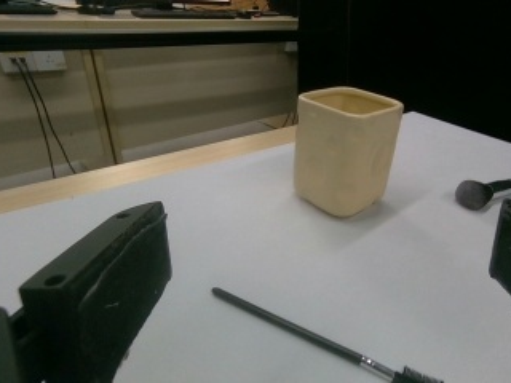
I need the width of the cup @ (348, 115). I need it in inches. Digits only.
3.7
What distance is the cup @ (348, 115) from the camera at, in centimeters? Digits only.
29.0
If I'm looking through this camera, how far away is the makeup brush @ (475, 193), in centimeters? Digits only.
37.4
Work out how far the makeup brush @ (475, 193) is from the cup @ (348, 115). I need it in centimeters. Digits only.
18.4
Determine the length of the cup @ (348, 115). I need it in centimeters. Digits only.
13.6
